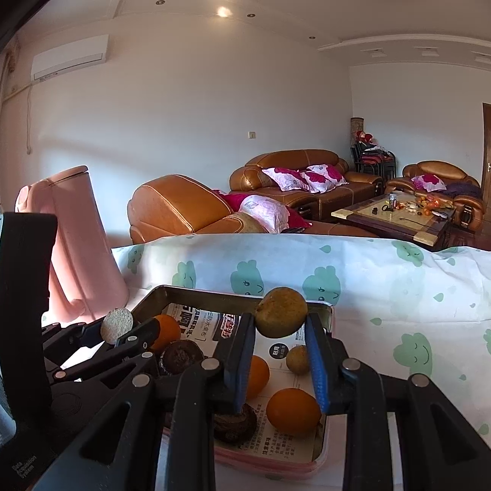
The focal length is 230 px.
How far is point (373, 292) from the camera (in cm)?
25.1
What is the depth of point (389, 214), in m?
1.602
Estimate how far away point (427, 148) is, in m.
3.097
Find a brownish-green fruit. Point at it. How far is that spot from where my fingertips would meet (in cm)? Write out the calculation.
Where the fingertips would meet: pixel (279, 324), depth: about 12.9 cm
Brownish-green fruit: pixel (281, 312), depth: about 11.1 cm
Ahead = object depth - fingertip depth = 11.1 - 12.9 = -1.8 cm
Right of the fingertips: about 0.1 cm
Down from the fingertips: about -1.1 cm
Straight-line distance = sqrt(ahead^2 + right^2 + down^2) = sqrt((-1.8)^2 + 0.1^2 + (-1.1)^2) = 2.1 cm
